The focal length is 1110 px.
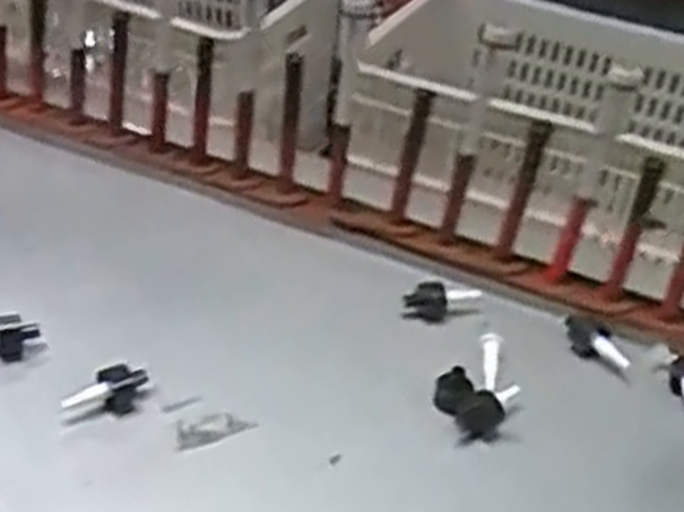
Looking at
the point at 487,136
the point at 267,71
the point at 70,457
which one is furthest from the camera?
the point at 267,71

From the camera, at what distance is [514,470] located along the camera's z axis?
83.2 centimetres

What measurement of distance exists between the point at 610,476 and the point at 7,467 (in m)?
0.434

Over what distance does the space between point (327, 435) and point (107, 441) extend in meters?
0.162

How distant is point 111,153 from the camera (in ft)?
3.512

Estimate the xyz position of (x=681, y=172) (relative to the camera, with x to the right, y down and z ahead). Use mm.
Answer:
(308, -77, 1044)

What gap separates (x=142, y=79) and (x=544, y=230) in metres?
0.450

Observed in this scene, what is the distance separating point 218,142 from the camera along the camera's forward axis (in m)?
1.184

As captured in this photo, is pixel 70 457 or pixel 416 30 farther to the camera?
pixel 416 30

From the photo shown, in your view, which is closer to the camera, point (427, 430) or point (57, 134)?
point (427, 430)

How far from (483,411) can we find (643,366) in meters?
0.153

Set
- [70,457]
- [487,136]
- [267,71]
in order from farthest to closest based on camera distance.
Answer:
1. [267,71]
2. [487,136]
3. [70,457]

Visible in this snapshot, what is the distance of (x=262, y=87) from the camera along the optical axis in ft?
4.154

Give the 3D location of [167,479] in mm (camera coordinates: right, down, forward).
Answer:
(-125, 161, 796)

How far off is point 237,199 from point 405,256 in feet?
0.549

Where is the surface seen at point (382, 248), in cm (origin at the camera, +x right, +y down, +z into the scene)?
(3.6, -0.7, 102.8)

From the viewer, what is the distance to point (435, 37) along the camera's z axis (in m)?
1.274

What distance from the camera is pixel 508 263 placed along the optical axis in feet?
3.301

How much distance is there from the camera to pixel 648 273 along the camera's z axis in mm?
1089

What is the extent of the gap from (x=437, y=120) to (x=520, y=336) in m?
0.206

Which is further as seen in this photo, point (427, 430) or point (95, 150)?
point (95, 150)

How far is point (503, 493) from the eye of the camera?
81.3 cm

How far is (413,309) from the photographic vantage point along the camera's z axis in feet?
3.146
